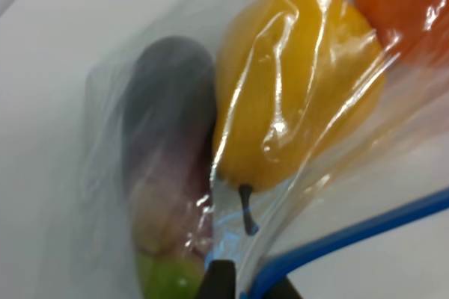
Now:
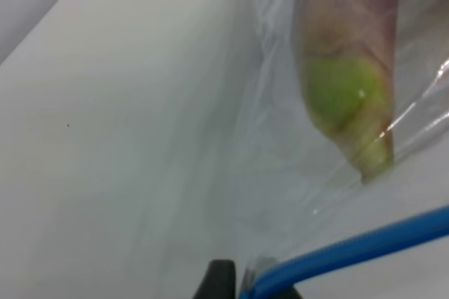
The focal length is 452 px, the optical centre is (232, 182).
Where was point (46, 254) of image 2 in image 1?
out of view
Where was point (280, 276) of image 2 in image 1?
on the gripper
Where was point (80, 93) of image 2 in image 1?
out of view
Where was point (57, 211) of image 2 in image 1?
out of view
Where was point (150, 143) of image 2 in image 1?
out of view
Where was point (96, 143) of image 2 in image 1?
out of view
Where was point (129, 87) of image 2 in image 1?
out of view
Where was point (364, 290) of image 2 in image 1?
out of view
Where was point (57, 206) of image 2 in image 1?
out of view
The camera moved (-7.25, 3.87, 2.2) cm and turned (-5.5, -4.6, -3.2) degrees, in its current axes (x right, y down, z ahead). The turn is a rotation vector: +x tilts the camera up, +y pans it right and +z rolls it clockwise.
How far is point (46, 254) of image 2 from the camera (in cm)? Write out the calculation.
Same point in image 1: out of view, so can't triangulate
Depth: about 22.7 cm
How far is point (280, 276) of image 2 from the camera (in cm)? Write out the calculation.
Same point in image 1: it moves with the camera, so can't triangulate
Depth: about 10.9 cm
